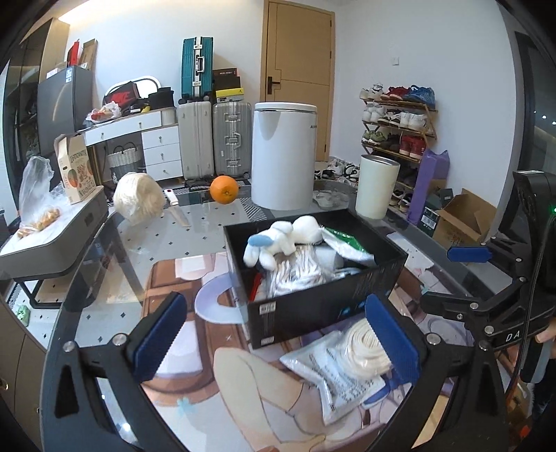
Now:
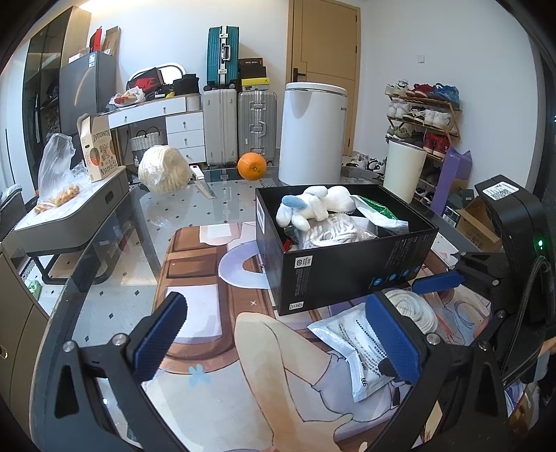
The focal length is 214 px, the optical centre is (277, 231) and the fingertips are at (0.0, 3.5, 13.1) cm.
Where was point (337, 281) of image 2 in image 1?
[304, 317]
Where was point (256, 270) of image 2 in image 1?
[230, 304]
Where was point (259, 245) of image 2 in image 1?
[231, 278]
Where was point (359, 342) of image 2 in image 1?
[329, 370]
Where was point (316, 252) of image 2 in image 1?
[278, 299]
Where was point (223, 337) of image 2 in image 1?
[204, 371]
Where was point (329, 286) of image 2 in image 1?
[297, 322]
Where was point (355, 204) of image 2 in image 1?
[322, 236]
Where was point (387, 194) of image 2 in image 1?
[357, 219]
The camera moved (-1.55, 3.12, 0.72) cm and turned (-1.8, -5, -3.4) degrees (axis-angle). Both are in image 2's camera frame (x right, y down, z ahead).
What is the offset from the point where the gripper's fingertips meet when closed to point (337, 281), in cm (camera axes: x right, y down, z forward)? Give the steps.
Same point in image 1: (304, 317)
Lens distortion: too large to triangulate
Estimated depth: about 17.3 cm
Right of the camera: about 5.1 cm
Down from the camera: about 4.3 cm
Offset = (right, down, depth) - fingertips = (5.1, 4.3, 17.3) - (0.0, 3.5, 13.1) = (5.1, 0.8, 4.2) cm
If I closed now, would that point be between the fingertips? no
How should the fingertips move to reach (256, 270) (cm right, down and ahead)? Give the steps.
Same point in image 1: (230, 304)
Lens distortion: too large to triangulate
Estimated depth: about 23.1 cm
Right of the camera = (x - centre x) * depth / focal length = (256 - 277) * 23.1 / 214 = -2.3 cm
Down from the camera = (y - centre y) * depth / focal length = (270 - 231) * 23.1 / 214 = 4.2 cm
Offset = (right, down, depth) - fingertips = (-2.3, 4.2, 23.1) - (0.0, 3.5, 13.1) = (-2.3, 0.7, 10.0) cm
If I closed now, would that point be between the fingertips? no
